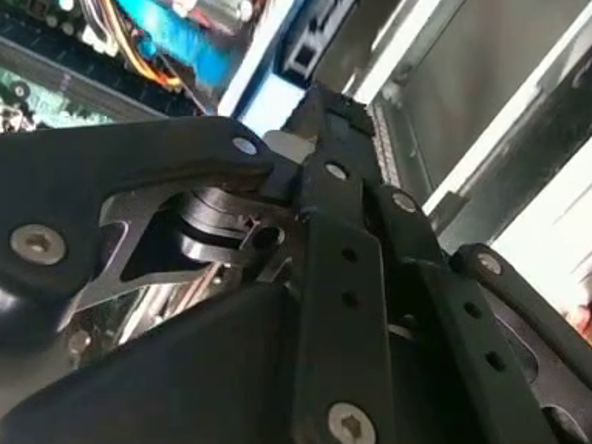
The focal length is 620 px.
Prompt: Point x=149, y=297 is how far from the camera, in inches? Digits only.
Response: 14.0

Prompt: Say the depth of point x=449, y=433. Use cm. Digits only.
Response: 8.1

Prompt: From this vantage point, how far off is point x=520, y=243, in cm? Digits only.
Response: 43.9

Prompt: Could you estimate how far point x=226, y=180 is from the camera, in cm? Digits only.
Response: 10.7

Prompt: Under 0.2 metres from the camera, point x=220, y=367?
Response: yes

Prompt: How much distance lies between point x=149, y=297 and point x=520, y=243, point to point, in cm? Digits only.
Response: 25.8

